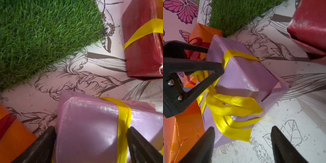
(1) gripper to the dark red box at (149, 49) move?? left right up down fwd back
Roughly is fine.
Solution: I'd say 0.08 metres to the right, 0.07 metres up and 0.07 metres forward.
